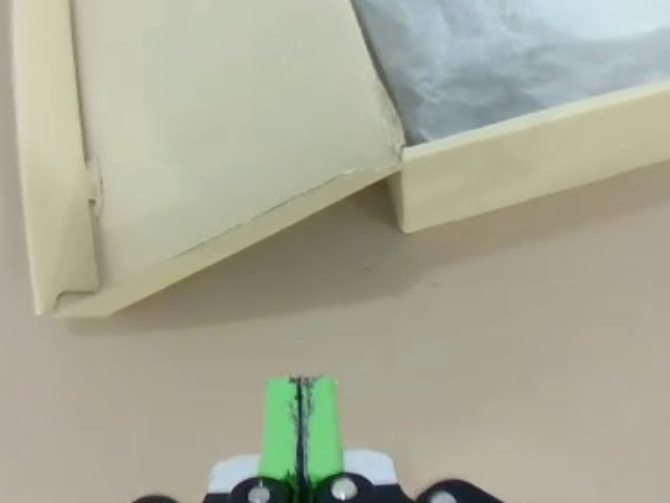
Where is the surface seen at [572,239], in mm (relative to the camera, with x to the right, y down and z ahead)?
(131, -5, 343)

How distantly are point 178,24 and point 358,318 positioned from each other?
184 millimetres

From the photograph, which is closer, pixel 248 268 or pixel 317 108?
pixel 317 108

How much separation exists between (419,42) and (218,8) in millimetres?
100

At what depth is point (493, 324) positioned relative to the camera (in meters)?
0.34

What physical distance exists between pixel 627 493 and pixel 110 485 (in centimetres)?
28.8

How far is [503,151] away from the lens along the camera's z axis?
0.26 meters

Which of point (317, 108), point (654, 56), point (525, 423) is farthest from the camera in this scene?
point (525, 423)

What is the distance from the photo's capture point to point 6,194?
1.288 ft

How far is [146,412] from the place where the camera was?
13.80 inches

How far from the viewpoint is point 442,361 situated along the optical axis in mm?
338

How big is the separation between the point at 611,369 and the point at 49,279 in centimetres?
31.1

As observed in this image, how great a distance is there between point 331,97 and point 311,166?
0.03 meters

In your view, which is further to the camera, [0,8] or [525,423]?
[0,8]

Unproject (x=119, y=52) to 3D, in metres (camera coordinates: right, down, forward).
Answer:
(-0.127, -0.119, 0.361)

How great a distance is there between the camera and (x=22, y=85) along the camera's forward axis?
1.187 feet

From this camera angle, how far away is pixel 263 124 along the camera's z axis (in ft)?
0.91

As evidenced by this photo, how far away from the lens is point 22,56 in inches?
14.46

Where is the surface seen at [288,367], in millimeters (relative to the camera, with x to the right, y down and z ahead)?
(-24, 63, 347)

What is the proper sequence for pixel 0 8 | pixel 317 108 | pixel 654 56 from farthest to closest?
pixel 0 8
pixel 654 56
pixel 317 108

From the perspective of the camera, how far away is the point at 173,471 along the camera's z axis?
34.2cm

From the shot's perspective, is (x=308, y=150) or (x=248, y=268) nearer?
(x=308, y=150)

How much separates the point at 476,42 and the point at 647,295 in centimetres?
16.6
